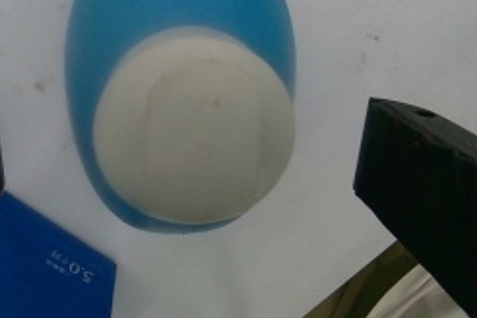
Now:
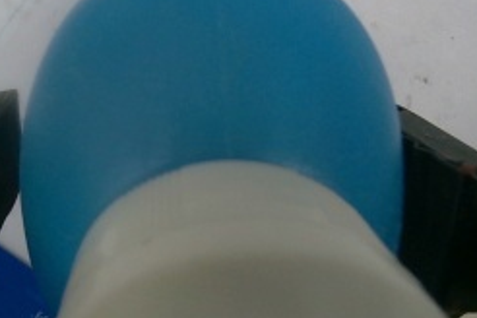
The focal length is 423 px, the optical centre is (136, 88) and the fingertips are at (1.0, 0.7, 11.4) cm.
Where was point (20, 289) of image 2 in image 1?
[34, 233]
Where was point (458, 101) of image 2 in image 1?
[405, 56]
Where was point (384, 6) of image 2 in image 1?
out of view
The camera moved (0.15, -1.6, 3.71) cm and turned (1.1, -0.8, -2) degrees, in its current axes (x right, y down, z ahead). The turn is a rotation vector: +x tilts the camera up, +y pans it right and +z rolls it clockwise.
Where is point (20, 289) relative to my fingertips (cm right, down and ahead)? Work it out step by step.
In image 1: (34, 233)
Lens distortion: small
With the camera's turn undone = (34, 233) rotated by (-1.1, 0.8, 2) degrees = (34, 238)
Disparity in y = 238 − 289 = -51 px
Pixels from centre = 238 − 88 = 150 px
Depth = (focal length × move down − pixels from centre × move ahead) ÷ disparity = (423 × (-1.6) − 150 × 3.71) ÷ (-51) = (-676.8 − 556.5) ÷ (-51) = -1233.3 ÷ (-51) = 24.2 cm
Right of the camera = (x − centre x) × depth ÷ focal length = (20 − 136) × 24.2 ÷ 423 = -6.6 cm
Down from the camera = (y − centre y) × depth ÷ focal length = (289 − 88) × 24.2 ÷ 423 = 11.5 cm
From the fingertips = (right, down, depth) − fingertips = (-6.6, 11.5, 24.2) − (1.0, 0.7, 11.4) = (-7.6, 10.8, 12.8) cm
Is that point where the fingertips would close? no
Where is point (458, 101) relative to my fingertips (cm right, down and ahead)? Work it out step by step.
In image 1: (405, 56)
Lens distortion: small
With the camera's turn undone = (405, 56) rotated by (-1.1, 0.8, 2) degrees = (414, 73)
Disparity in x = 414 − 458 = -44 px
Pixels from centre = 414 − 136 = 278 px
Depth = (focal length × move right − pixels from centre × move ahead) ÷ disparity = (423 × 0.15 − 278 × 3.71) ÷ (-44) = (63.45 − 1031.38) ÷ (-44) = -967.93 ÷ (-44) = 22.0 cm
Right of the camera ≈ 17.0 cm
Down from the camera ≈ 0.7 cm
From the fingertips = (right, down, depth) − fingertips = (17.0, 0.7, 22.0) − (1.0, 0.7, 11.4) = (16.0, 0.0, 10.6) cm
Is that point where the fingertips would close? no
